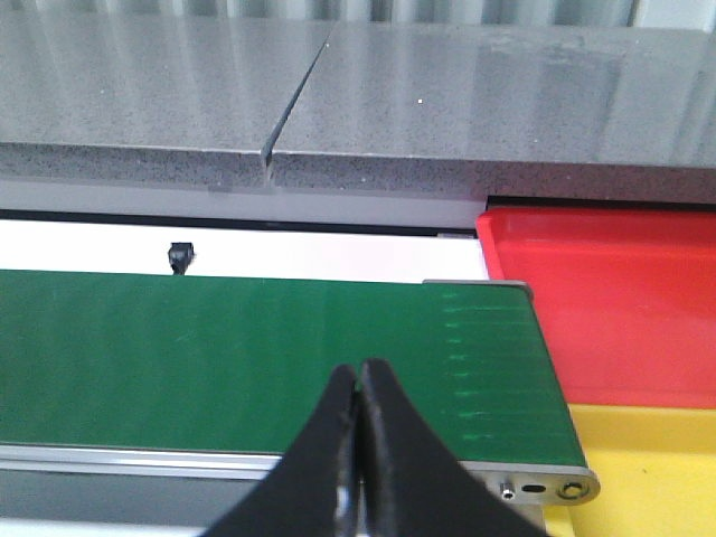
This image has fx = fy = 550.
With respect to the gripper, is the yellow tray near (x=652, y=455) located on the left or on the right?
right
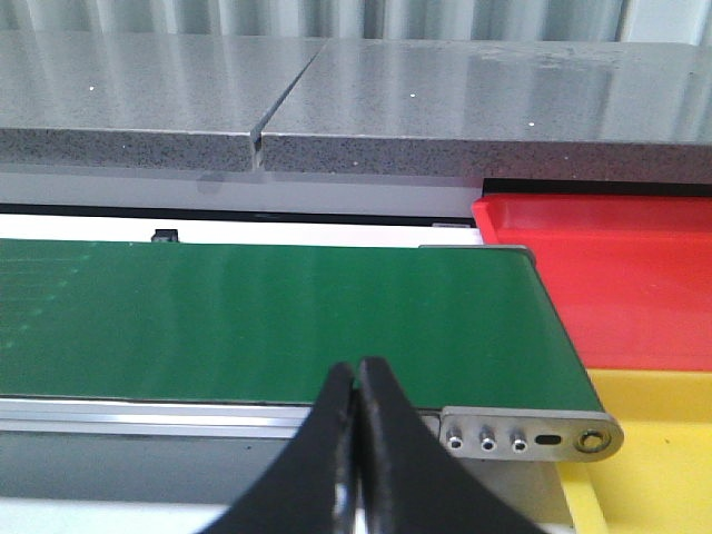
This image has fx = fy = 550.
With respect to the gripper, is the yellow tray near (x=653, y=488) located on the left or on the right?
right
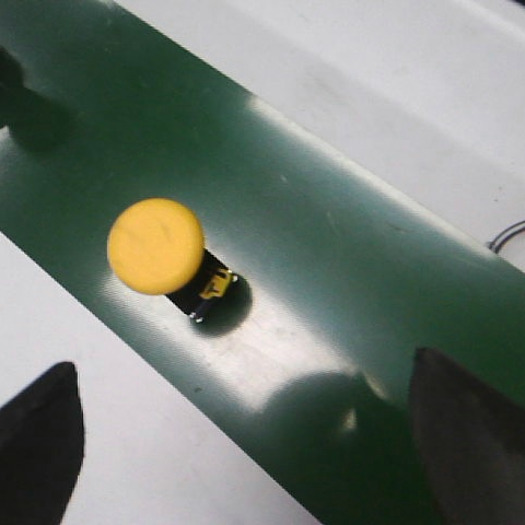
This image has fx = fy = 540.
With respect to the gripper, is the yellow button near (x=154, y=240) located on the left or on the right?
left
